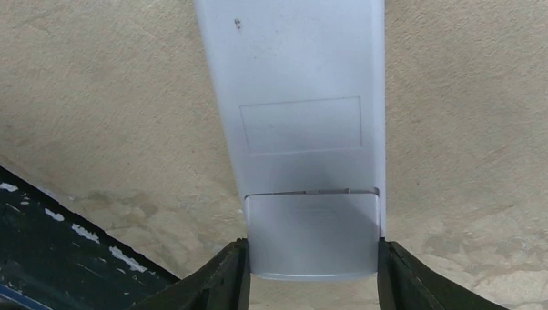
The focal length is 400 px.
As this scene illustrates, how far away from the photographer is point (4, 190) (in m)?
0.18

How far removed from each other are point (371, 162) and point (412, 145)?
0.089 feet

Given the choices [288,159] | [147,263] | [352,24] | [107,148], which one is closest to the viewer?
[352,24]

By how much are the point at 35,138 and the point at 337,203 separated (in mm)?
121

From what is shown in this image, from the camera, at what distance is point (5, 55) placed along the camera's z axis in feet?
0.49

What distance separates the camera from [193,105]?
0.491 feet

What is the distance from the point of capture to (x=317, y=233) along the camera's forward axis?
0.463 ft

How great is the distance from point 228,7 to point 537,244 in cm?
15.9

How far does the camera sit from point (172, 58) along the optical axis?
0.466ft

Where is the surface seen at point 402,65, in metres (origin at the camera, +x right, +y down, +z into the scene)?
(0.044, -0.030, 0.132)

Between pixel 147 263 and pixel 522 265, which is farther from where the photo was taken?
pixel 147 263

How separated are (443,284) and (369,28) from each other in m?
0.07

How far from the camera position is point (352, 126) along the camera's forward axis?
123mm

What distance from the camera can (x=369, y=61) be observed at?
0.372ft

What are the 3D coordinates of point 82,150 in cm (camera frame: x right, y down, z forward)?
(-7.5, -0.2, 16.6)

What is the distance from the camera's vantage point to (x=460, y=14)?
121mm

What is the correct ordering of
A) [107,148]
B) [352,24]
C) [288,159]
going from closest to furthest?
1. [352,24]
2. [288,159]
3. [107,148]

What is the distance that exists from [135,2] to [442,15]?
99 millimetres

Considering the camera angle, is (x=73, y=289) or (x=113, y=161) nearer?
(x=113, y=161)

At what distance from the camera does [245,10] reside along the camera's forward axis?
111 mm

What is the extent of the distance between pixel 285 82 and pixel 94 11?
0.227ft

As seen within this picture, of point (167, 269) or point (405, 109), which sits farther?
point (167, 269)

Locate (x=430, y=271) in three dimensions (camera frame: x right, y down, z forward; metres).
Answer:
(0.041, 0.031, 0.099)
